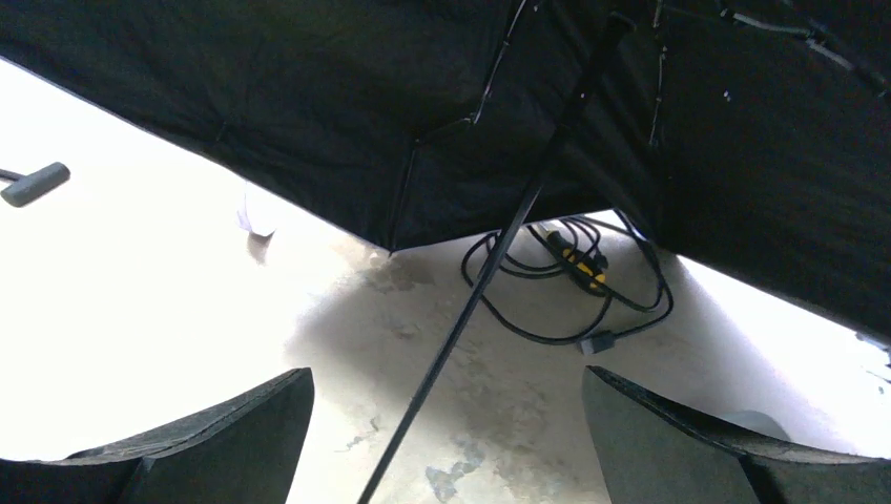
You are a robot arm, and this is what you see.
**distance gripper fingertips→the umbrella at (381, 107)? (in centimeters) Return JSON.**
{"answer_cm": 36.5}

